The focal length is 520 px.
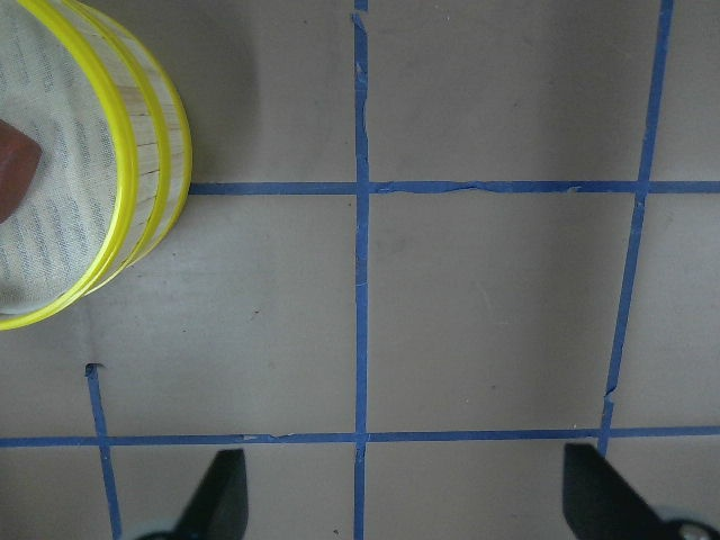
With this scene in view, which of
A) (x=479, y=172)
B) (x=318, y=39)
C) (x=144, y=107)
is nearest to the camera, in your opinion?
(x=144, y=107)

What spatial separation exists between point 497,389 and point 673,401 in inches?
6.73

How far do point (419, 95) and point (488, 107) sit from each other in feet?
0.186

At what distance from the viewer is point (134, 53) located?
13.62 inches

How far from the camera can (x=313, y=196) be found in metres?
0.430

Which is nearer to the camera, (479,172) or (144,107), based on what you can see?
(144,107)

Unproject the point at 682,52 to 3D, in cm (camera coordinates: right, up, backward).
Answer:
(24.8, 16.9, -40.7)

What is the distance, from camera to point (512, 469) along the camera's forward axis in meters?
0.509

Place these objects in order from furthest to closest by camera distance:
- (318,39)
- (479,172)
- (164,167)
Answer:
(479,172), (318,39), (164,167)

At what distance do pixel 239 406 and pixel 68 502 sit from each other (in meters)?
0.202

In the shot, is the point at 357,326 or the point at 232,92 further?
the point at 357,326

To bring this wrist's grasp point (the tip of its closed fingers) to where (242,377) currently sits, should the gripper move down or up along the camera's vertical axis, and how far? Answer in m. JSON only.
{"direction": "down", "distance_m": 0.041}

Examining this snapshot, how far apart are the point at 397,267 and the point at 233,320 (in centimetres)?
15.2

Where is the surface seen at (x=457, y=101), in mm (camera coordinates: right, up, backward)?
(72, 131, -412)

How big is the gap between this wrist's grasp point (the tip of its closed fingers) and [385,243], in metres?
0.294

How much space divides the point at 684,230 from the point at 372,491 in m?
0.374

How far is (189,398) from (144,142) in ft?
0.842

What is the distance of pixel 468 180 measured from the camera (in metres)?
0.430

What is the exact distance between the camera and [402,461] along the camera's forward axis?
503 millimetres

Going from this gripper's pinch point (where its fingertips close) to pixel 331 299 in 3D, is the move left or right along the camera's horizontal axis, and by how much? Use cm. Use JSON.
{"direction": "left", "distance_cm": 4.2}

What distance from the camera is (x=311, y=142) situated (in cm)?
41.8

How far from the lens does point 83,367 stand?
46.5cm

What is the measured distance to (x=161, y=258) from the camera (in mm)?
440

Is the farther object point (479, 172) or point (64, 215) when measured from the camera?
point (479, 172)

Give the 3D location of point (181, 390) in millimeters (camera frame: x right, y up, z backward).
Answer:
(-169, -114, -475)

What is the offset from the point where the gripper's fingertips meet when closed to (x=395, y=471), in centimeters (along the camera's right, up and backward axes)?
(1.7, -14.0, -34.6)

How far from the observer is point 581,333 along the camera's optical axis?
472mm
